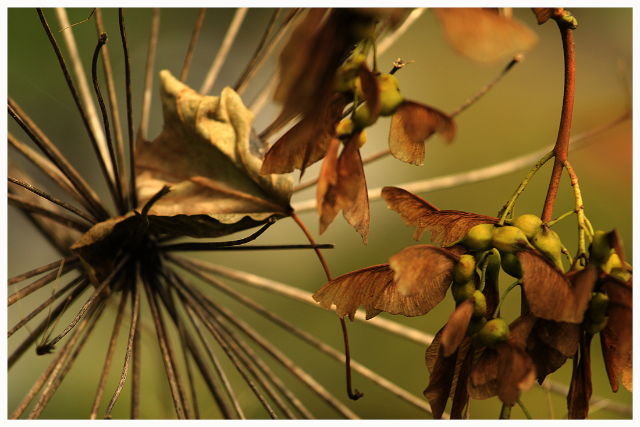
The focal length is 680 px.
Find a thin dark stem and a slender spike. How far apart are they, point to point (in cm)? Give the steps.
Thin dark stem: at (71, 87), depth ≈ 11.6 cm
Slender spike: at (113, 112), depth ≈ 13.5 cm
Gap in the image plane ≈ 0.2 cm
Depth gap = 13.5 - 11.6 = 1.9 cm
Total distance = √(gap in the image plane² + depth gap²) = √(0.2² + 1.9²) = 1.9 cm
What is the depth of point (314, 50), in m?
0.083
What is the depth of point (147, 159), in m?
0.125
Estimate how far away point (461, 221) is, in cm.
10.0
